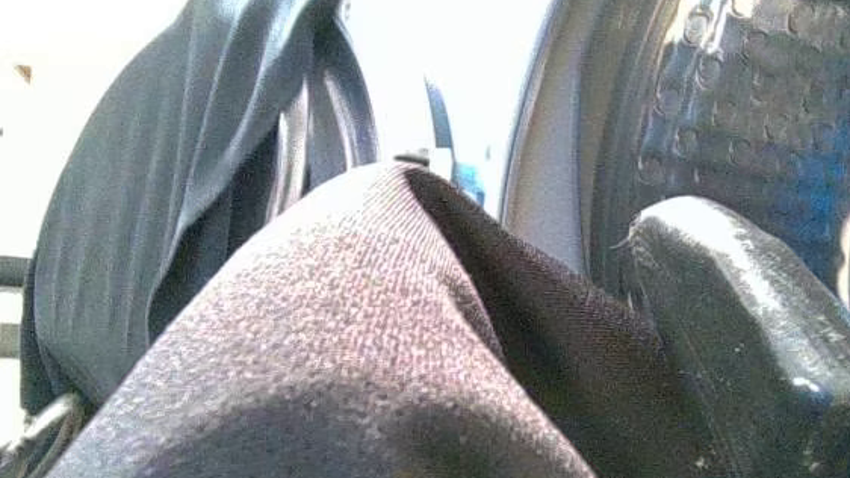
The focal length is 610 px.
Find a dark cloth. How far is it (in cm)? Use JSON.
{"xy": [390, 384], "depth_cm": 6.1}
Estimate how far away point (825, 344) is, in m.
0.06
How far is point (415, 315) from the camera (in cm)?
6.7
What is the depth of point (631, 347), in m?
0.09
